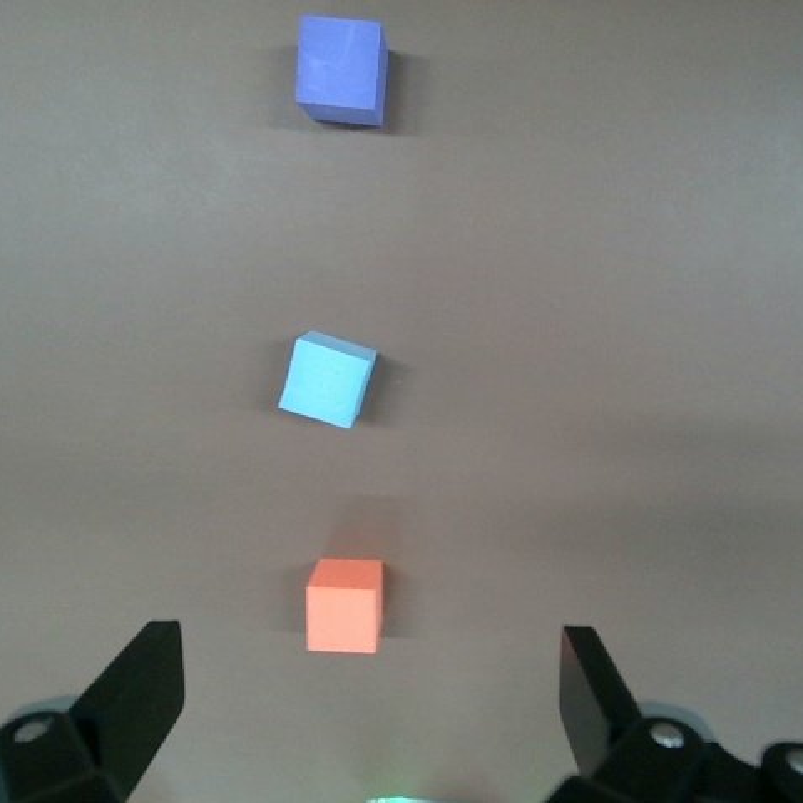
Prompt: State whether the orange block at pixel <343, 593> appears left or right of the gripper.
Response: Should be left.

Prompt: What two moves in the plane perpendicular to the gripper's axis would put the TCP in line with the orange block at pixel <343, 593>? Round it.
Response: Move the gripper 2in to the left and 6in down.

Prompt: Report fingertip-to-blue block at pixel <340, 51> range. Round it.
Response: About 17in from the blue block at pixel <340, 51>.

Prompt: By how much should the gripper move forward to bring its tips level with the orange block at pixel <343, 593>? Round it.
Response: 15in more.

